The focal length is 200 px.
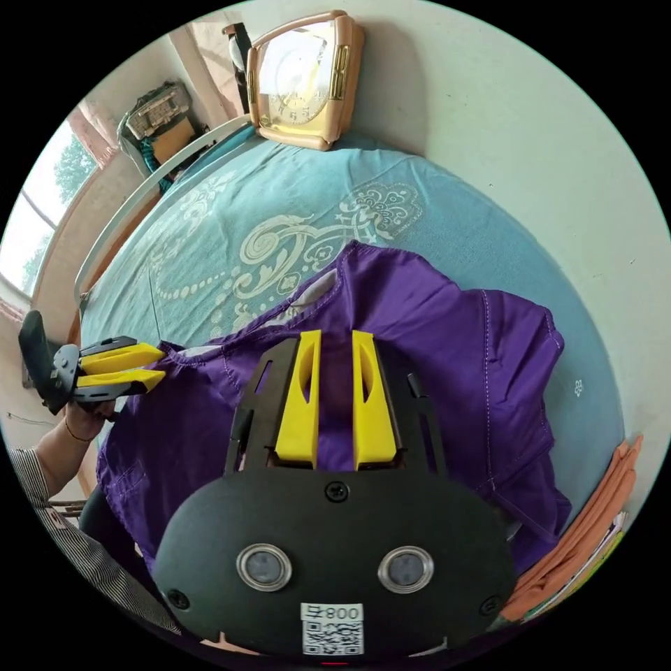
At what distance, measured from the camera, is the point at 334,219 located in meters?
0.27

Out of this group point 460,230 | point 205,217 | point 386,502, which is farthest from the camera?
point 205,217

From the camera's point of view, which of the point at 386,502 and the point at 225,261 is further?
the point at 225,261

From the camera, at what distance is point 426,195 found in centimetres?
26.0

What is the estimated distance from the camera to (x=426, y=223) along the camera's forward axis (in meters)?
0.25

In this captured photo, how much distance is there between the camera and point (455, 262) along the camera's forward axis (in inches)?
8.92

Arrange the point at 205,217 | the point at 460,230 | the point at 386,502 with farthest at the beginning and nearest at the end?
the point at 205,217
the point at 460,230
the point at 386,502

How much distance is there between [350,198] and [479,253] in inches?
8.67

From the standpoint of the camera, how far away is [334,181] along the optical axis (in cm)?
29.0

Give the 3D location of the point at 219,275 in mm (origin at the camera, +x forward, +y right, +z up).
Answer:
(271, -190, 106)

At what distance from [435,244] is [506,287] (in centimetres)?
11.9

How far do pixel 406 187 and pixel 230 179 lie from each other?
425 millimetres

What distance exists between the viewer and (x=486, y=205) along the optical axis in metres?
0.24

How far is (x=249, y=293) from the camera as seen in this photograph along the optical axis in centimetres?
25.4

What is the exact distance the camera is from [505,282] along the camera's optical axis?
8.18 inches

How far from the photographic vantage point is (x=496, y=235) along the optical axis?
0.23m

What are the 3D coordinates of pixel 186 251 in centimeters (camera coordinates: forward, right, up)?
(30.0, -30.8, 18.2)

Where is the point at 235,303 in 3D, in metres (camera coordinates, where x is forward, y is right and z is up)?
(0.253, -0.145, 0.055)

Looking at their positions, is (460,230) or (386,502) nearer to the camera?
(386,502)

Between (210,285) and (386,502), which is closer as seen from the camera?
(386,502)

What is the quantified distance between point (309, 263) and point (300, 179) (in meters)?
0.23

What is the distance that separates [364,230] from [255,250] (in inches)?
6.68

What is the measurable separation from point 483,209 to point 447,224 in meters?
0.10
